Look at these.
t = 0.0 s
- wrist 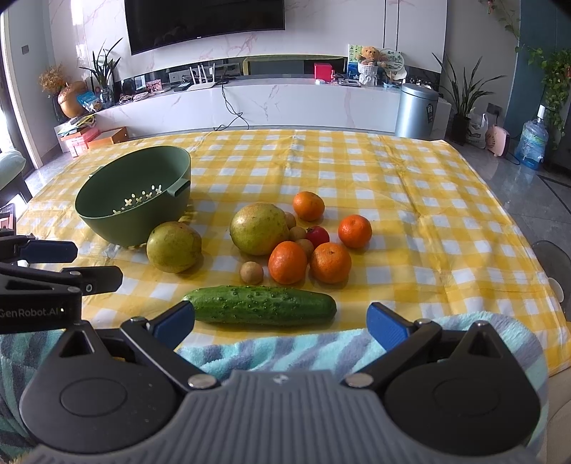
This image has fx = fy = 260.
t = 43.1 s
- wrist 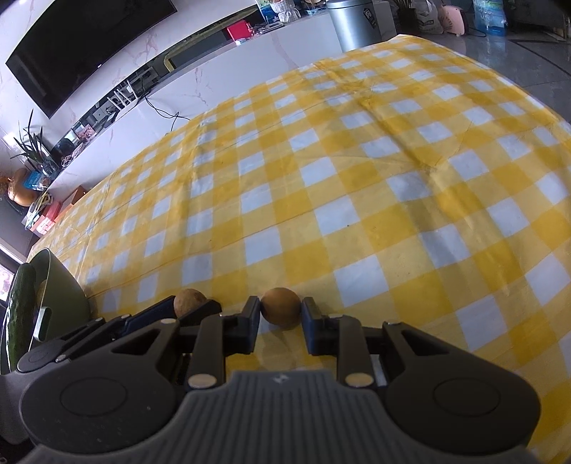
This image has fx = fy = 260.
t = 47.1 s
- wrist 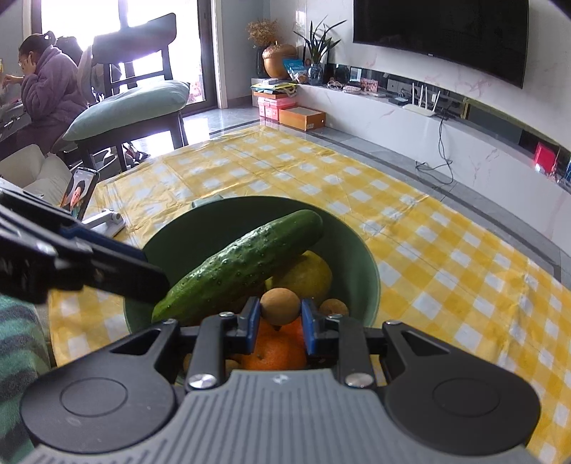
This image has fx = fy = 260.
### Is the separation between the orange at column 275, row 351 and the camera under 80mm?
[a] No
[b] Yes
a

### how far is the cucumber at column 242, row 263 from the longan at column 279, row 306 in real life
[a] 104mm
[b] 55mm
b

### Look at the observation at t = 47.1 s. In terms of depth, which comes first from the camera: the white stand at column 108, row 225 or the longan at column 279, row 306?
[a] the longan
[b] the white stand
a

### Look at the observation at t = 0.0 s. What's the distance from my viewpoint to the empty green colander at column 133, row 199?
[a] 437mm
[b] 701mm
a

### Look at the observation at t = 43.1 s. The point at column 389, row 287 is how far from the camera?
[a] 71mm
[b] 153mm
b

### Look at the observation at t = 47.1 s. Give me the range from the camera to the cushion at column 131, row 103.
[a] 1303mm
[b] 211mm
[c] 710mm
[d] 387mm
c

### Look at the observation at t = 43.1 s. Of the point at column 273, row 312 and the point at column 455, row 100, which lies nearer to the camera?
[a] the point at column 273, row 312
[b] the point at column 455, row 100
a

